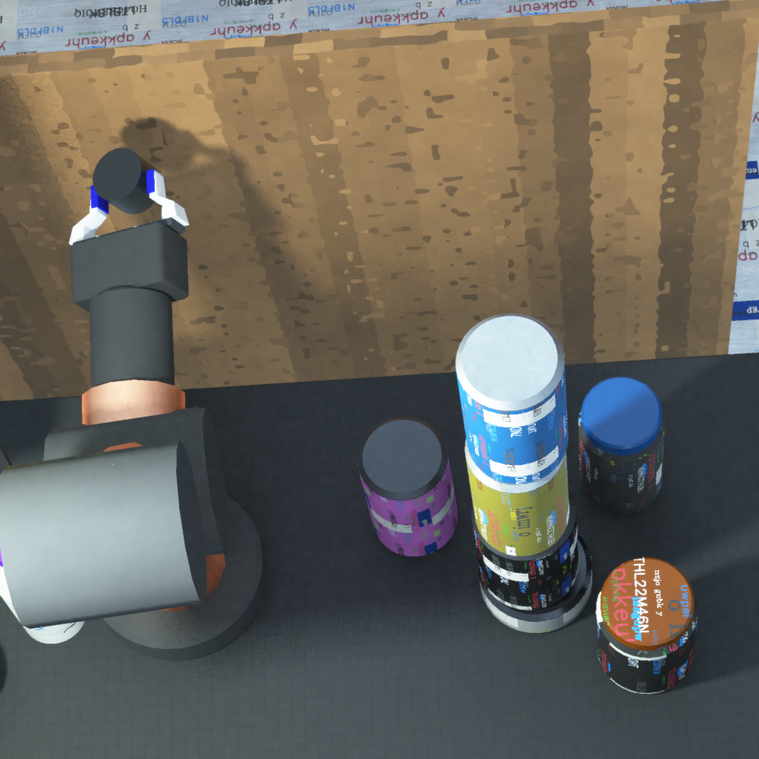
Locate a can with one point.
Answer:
(513, 398)

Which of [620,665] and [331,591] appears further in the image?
[331,591]

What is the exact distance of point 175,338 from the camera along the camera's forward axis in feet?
7.16

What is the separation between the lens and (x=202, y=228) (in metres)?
1.99

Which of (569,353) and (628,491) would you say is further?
(569,353)

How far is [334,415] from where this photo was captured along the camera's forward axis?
178.3 cm

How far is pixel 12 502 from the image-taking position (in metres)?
1.37

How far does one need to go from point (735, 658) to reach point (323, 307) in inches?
24.70

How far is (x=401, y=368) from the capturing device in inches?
88.76

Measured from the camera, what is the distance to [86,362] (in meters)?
2.23

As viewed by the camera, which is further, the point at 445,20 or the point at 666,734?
the point at 445,20

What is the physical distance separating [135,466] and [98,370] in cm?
32.5

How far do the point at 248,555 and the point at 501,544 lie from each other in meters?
0.24

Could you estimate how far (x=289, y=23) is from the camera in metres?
2.68

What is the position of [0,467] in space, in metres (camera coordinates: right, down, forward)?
(-0.275, 0.064, 1.624)

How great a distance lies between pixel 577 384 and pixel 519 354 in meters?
0.42

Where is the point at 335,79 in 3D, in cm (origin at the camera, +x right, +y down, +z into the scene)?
(-3.5, -23.9, 178.1)

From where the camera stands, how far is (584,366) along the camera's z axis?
70.10 inches
